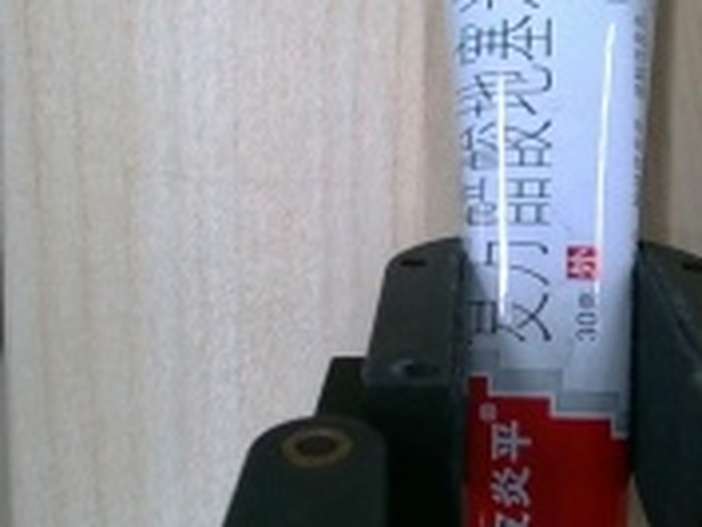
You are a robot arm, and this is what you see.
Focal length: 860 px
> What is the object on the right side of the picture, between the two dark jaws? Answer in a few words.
A tube with Chinese writing
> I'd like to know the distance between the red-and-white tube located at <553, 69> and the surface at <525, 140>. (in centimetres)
Approximately 0.8 centimeters.
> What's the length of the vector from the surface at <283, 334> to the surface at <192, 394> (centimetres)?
Somewhere around 1.5 centimeters.
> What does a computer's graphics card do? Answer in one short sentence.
It produces the images that are shown on the screen.
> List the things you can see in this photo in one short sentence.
I can see a red-and-white tube, a black gripper and a pale wooden surface.
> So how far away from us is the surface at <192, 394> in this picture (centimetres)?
I'd say 12.1 centimeters.
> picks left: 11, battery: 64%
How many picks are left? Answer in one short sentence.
There are 11 picks left.
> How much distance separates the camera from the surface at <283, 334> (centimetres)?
Depth: 11.9 centimeters.
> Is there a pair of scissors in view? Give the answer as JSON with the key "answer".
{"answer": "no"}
